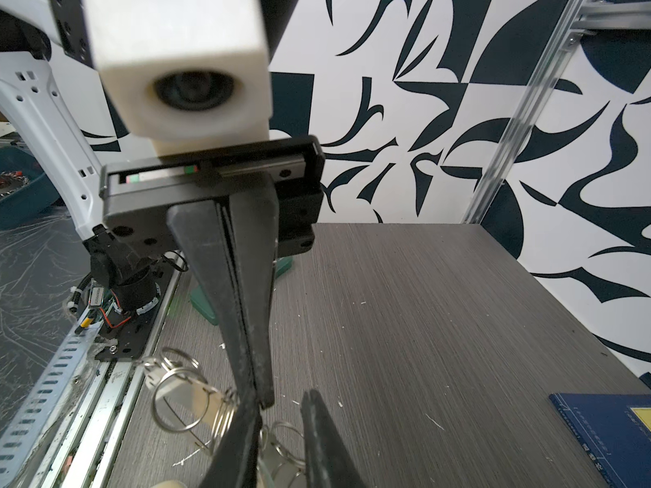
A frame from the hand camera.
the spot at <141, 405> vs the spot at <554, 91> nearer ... the spot at <141, 405>
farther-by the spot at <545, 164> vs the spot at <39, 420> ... 0.390 m
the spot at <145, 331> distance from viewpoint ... 0.371 m
